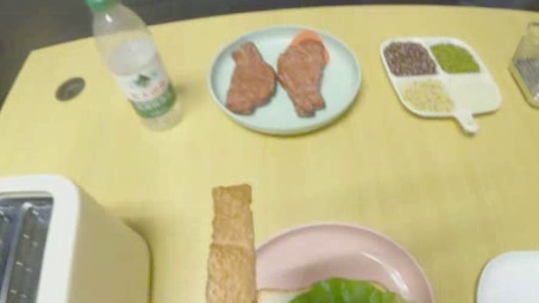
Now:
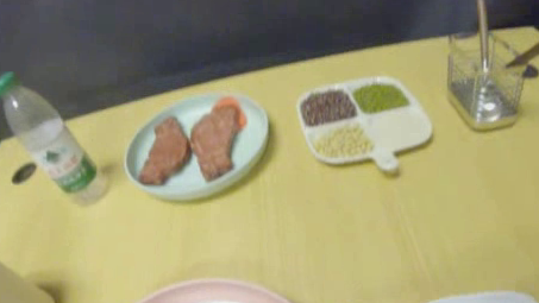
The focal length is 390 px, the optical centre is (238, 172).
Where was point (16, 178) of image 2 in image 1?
[60, 95]
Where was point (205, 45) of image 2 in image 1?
out of view
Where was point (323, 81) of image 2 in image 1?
[400, 32]
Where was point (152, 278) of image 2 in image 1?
[253, 214]
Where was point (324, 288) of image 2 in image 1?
[417, 231]
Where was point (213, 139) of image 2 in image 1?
[302, 74]
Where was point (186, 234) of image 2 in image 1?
[283, 171]
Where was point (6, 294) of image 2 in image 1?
[118, 249]
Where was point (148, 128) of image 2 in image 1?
[225, 53]
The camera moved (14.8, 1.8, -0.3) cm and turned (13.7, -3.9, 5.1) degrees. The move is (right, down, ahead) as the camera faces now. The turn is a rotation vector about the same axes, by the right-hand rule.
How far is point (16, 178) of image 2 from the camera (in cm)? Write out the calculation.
Same point in image 1: (60, 95)
Lens distortion: too large to triangulate
Depth by eye ≈ 64.7 cm
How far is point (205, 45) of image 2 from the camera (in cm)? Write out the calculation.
Same point in image 1: out of view, so can't triangulate
Depth by eye ≈ 74.8 cm
